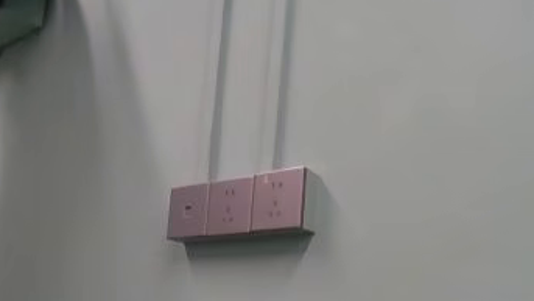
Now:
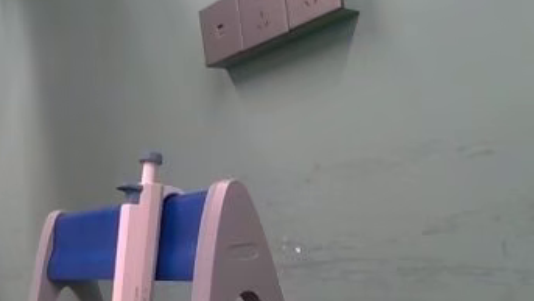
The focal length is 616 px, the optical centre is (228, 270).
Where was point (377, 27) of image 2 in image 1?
[327, 250]
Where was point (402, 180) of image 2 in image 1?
out of view
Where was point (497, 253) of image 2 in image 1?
out of view
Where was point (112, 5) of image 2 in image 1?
[91, 154]
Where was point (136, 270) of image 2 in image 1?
out of view
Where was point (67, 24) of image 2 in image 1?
[42, 156]
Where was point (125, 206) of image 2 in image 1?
out of view
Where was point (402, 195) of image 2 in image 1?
out of view
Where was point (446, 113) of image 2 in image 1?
out of view
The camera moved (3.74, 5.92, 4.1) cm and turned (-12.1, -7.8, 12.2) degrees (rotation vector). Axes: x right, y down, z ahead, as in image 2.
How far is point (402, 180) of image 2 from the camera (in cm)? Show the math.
In image 1: out of view, so can't triangulate
Depth by eye ≈ 75.3 cm
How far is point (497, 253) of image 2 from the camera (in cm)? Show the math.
In image 1: out of view, so can't triangulate
Depth by eye ≈ 67.6 cm
